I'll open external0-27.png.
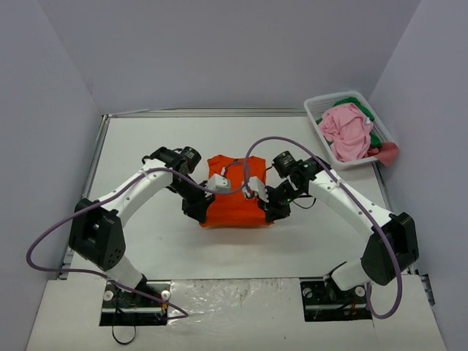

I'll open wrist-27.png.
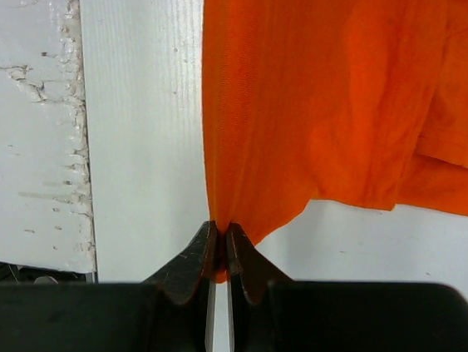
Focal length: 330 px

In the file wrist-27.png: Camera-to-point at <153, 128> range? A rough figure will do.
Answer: 11 inches.
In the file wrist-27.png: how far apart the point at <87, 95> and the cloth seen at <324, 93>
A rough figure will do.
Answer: 7 inches.
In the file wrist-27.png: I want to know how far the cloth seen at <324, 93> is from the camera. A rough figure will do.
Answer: 9 inches.
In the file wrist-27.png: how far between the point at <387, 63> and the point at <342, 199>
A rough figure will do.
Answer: 4 inches.
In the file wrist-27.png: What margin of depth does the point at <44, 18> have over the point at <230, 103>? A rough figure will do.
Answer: 5 inches.
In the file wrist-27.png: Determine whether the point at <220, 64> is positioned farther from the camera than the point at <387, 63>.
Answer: No.
